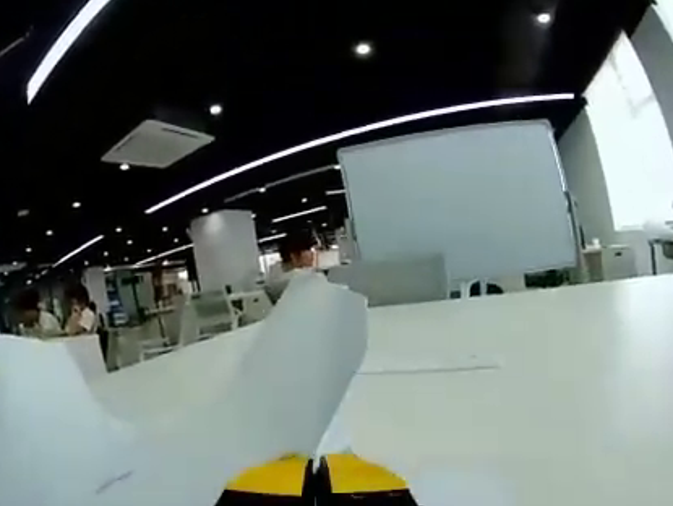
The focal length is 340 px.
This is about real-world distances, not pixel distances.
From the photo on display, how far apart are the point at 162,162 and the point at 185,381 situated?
146.56 inches

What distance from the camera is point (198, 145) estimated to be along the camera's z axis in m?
3.366

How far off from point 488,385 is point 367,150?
3.743 feet

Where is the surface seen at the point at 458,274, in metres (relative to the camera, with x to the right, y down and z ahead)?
(0.459, 0.073, 1.233)

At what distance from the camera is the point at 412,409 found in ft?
0.941

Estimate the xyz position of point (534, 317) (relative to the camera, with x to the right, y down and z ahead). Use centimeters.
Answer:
(37.2, 10.6, 55.4)

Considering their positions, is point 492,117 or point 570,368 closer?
point 570,368

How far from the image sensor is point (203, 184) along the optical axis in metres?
4.596

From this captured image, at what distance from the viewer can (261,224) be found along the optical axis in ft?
16.260

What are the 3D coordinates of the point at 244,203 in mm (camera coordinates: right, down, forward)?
(-1350, -755, 4903)

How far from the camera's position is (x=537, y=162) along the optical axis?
1.153 m

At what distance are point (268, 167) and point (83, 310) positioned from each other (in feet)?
10.539

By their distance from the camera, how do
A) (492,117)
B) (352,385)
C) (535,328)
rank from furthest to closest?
(492,117) > (535,328) > (352,385)

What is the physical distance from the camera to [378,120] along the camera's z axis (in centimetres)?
401.4

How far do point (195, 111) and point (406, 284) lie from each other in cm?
316.3

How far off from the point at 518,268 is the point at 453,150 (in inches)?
20.18

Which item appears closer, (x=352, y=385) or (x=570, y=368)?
(x=570, y=368)

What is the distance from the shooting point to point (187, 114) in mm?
3075

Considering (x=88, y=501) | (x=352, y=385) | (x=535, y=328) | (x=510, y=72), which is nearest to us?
(x=88, y=501)

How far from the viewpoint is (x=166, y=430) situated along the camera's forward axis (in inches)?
11.60

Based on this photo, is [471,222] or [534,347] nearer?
[534,347]

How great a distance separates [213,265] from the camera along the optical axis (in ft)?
15.137

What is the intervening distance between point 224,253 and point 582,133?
5330 millimetres
